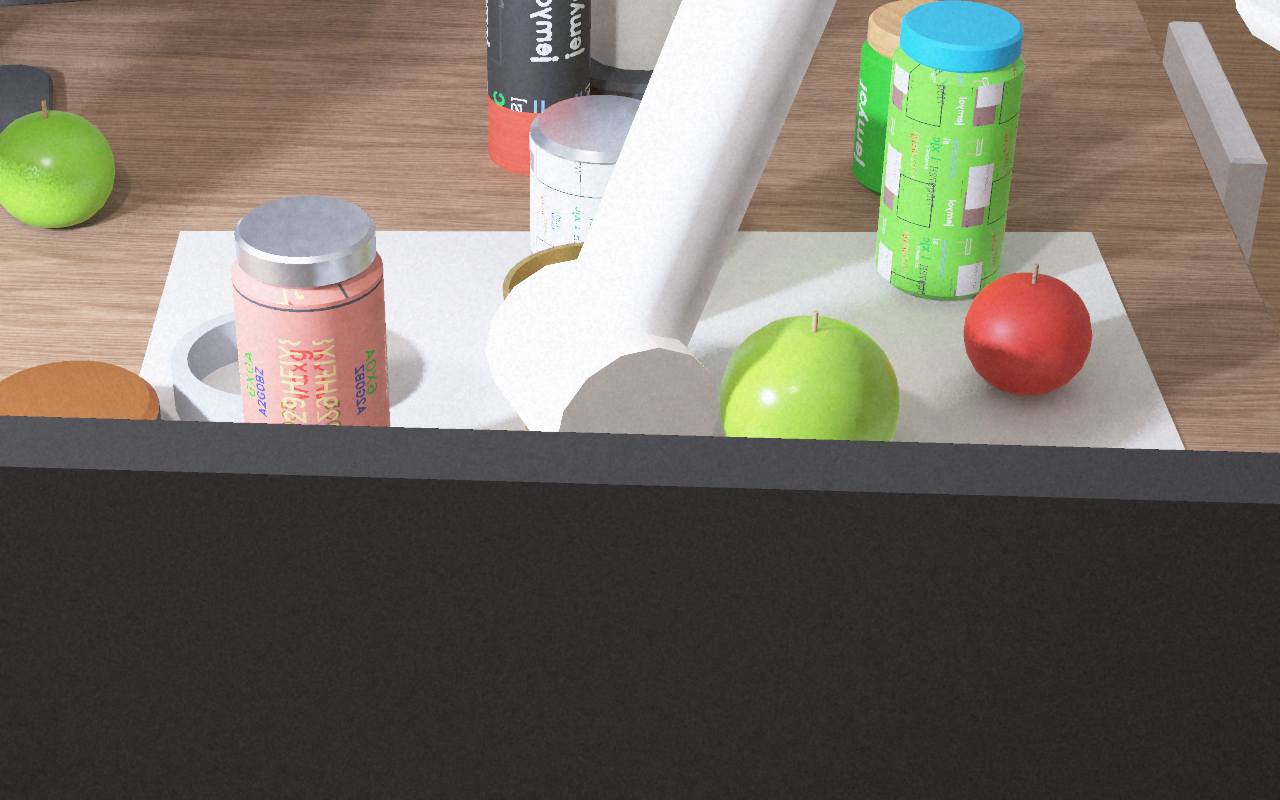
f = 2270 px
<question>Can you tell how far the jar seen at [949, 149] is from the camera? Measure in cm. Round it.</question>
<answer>It's roughly 116 cm from the lens.</answer>
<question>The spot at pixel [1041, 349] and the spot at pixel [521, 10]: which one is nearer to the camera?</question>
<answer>Should be the spot at pixel [1041, 349].</answer>
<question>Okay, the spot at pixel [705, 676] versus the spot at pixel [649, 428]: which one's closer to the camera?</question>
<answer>Pretty sure it's the spot at pixel [705, 676].</answer>
